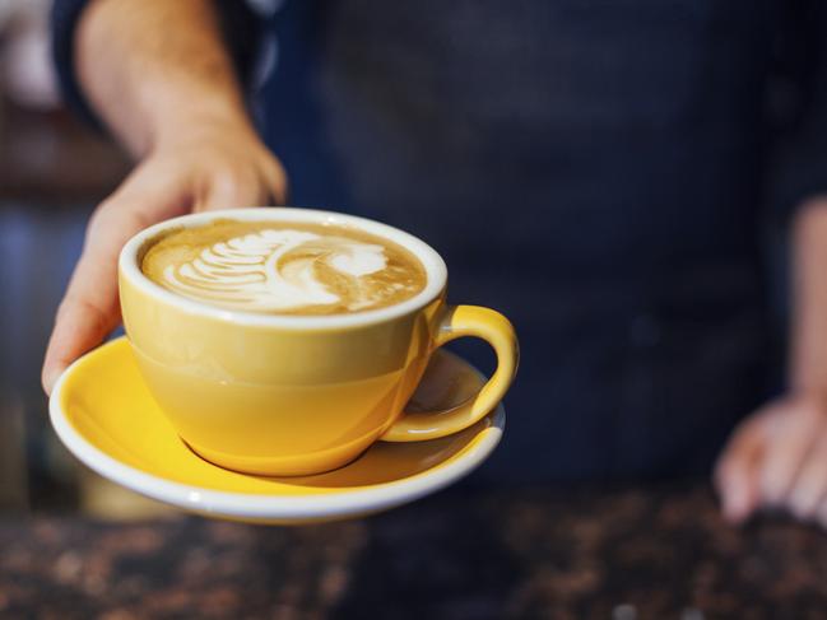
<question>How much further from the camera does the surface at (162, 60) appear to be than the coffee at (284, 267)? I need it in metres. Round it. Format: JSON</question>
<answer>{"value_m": 0.16}</answer>
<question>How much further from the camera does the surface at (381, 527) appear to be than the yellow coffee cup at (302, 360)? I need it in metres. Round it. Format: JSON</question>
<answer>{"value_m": 0.21}</answer>
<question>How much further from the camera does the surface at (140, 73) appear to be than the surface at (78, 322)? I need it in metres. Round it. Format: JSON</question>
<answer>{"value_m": 0.16}</answer>
